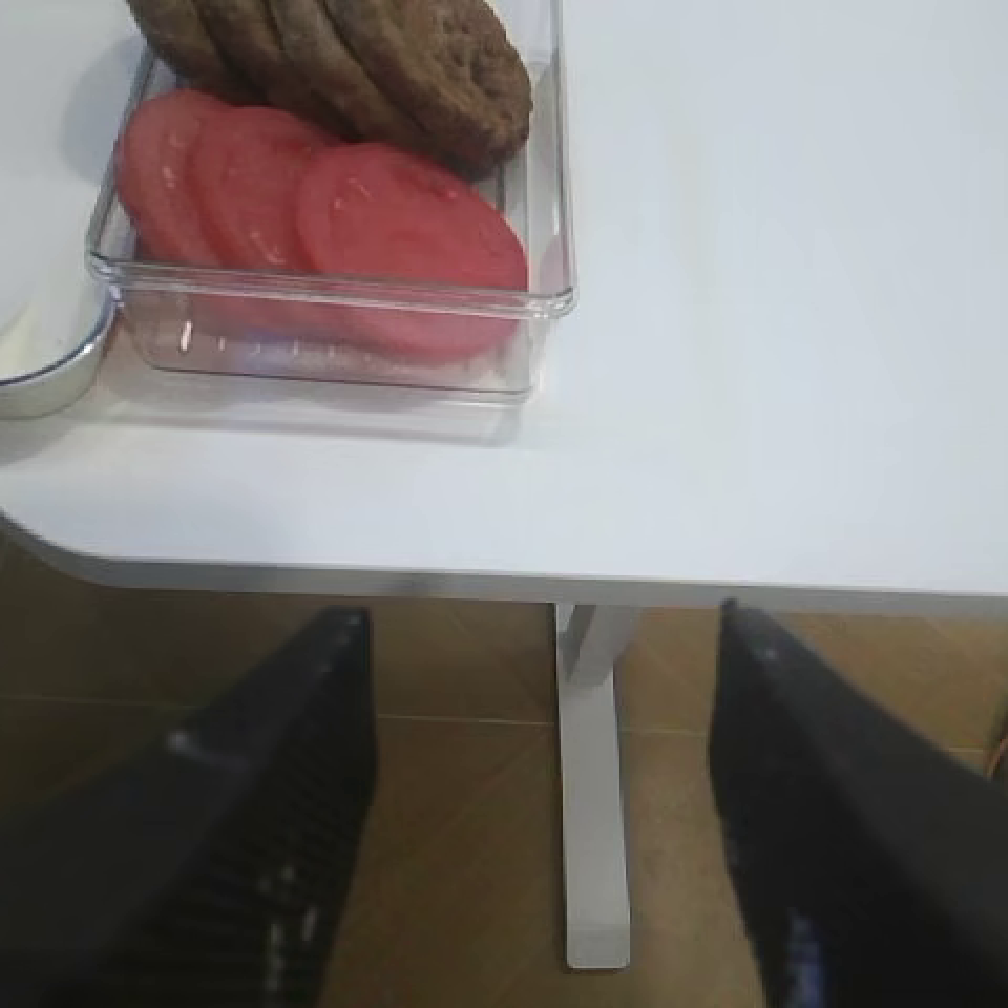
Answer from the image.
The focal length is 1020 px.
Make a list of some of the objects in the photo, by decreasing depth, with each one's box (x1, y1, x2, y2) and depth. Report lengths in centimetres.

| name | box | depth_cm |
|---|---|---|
| brown cooked patty | [326, 0, 533, 170] | 35.5 |
| brown cooked patty | [269, 0, 435, 153] | 32.3 |
| brown cooked patty | [195, 0, 353, 136] | 32.2 |
| brown cooked patty | [128, 0, 254, 101] | 31.4 |
| clear plastic container | [88, 0, 575, 403] | 29.1 |

